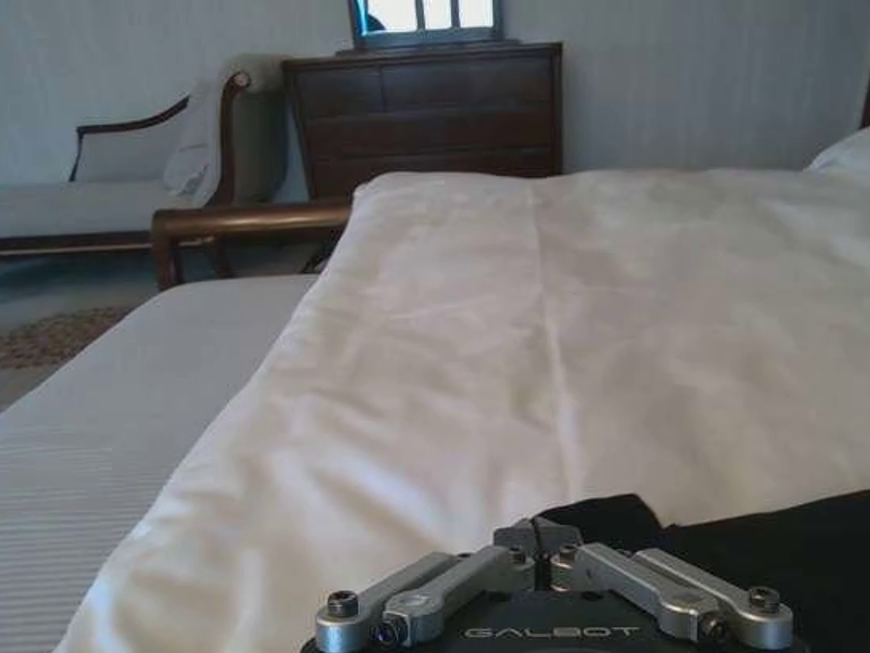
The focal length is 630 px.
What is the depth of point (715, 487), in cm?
39.3
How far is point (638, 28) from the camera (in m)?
2.94
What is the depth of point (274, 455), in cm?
45.1
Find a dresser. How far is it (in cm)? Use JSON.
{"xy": [469, 108], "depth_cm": 266.1}
